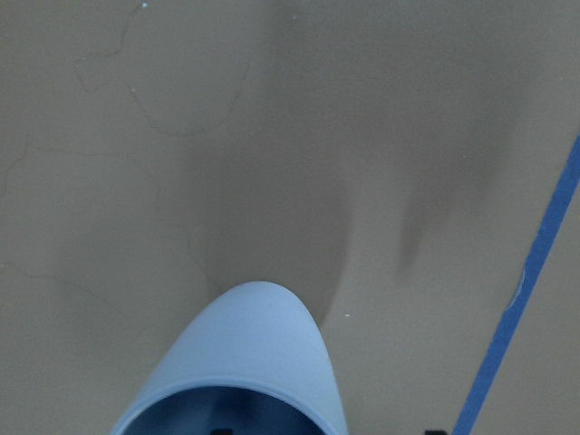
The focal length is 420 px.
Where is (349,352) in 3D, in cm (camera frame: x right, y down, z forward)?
(3.3, 7.6, 23.4)

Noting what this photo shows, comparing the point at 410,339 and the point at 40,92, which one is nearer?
the point at 40,92

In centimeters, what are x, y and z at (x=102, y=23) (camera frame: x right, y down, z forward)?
(-8.9, -9.1, 19.7)

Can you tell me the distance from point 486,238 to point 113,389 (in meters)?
0.22

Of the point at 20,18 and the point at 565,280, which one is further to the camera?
the point at 565,280

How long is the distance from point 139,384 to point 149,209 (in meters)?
0.10

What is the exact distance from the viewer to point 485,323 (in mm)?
229

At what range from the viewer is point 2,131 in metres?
0.21

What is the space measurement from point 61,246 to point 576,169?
0.27m

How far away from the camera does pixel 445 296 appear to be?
0.739 feet

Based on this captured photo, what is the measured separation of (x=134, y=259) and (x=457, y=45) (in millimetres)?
194

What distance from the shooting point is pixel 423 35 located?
19.7cm

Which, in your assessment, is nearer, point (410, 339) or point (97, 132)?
point (97, 132)

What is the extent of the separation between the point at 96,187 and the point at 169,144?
0.146 feet

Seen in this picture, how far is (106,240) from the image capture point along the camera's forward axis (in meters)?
0.22

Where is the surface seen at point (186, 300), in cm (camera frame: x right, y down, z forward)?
(-5.7, 4.6, 22.8)

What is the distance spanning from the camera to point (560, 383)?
0.774 feet

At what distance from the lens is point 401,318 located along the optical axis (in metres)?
0.23

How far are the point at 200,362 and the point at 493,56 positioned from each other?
187 mm

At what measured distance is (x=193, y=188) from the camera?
0.703 feet

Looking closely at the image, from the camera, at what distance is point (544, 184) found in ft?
0.69
